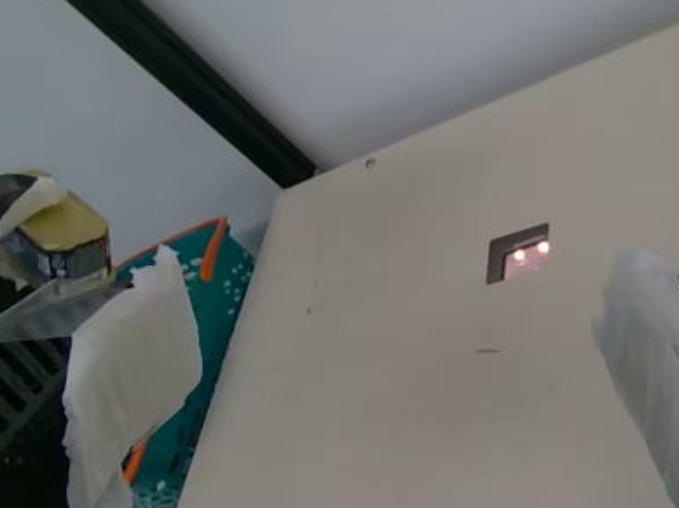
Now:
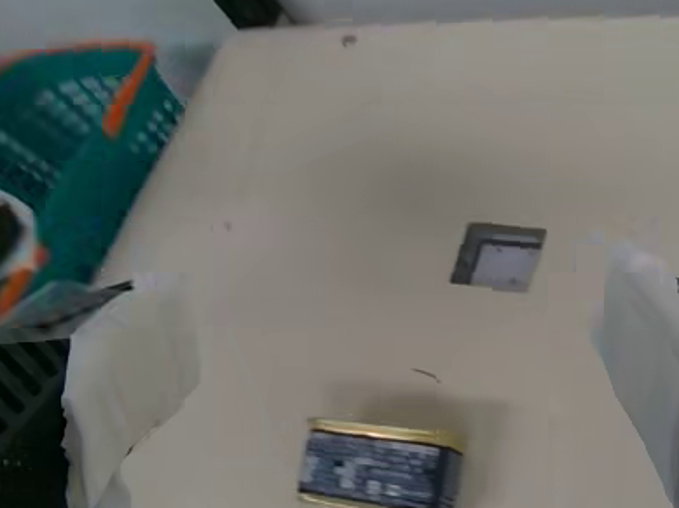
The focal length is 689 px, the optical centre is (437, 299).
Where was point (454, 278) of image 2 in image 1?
[488, 280]
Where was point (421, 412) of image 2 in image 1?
[489, 380]
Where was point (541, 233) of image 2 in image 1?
[546, 227]
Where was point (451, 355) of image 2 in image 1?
[501, 332]
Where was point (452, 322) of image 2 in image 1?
[496, 310]
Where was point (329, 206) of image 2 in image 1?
[383, 273]
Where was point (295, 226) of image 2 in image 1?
[361, 295]
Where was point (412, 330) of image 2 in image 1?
[468, 328]
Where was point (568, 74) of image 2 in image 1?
[534, 121]
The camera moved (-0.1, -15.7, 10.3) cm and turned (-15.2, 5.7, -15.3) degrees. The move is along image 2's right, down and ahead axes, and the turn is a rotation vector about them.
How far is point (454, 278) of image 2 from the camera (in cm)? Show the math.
Match in image 1: (488, 280)
Lens distortion: small
Corrected for the turn = (488, 280) rotated by (15.2, -5.7, 15.3) degrees = (449, 99)
Parallax in y = 99 - 278 = -179 px
Pixels from centre = 99 - 299 = -200 px
Depth = (focal length * move down - pixels from centre * move ahead) / parallax = (689 * (-15.7) - (-200) * 10.3) / (-179) = (-10817.3 - (-2060)) / (-179) = -8757.3 / (-179) = 48.9 cm
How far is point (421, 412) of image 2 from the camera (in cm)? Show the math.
Match in image 1: (489, 380)
Lens distortion: small
Corrected for the turn = (489, 380) rotated by (15.2, -5.7, 15.3) degrees = (422, 200)
Parallax in y = 200 - 412 = -212 px
Pixels from centre = 200 - 299 = -99 px
Depth = (focal length * move down - pixels from centre * move ahead) / parallax = (689 * (-15.7) - (-99) * 10.3) / (-212) = (-10817.3 - (-1019.7)) / (-212) = -9797.6 / (-212) = 46.2 cm
